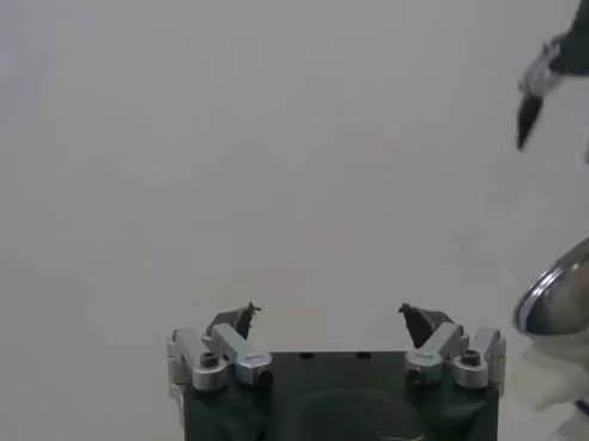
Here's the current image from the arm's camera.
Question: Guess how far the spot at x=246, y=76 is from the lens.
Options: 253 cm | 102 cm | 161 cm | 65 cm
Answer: 65 cm

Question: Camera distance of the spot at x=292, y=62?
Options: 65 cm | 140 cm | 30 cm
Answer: 65 cm

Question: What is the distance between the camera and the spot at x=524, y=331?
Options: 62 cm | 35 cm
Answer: 35 cm

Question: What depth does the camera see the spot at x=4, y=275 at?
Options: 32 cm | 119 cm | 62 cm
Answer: 62 cm

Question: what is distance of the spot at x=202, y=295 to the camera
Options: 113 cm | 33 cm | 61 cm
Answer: 61 cm

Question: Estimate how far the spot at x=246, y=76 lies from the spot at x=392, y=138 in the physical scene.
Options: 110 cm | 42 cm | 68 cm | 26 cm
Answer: 26 cm

